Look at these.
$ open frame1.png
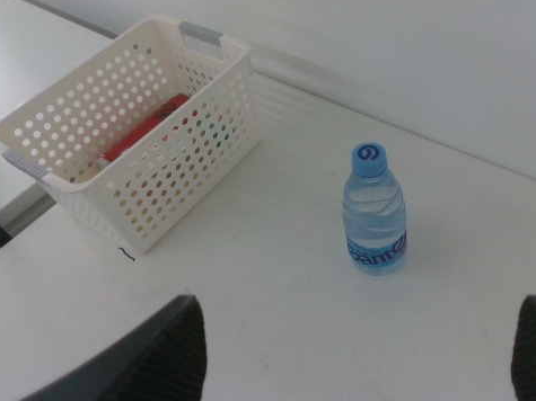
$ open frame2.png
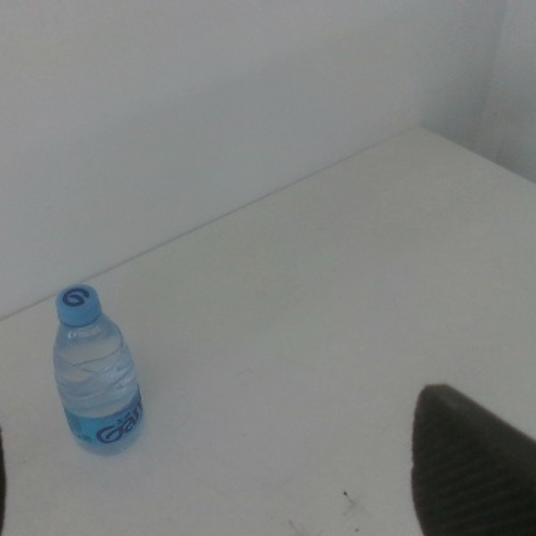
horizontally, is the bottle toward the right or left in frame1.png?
Right.
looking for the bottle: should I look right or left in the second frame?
Left.
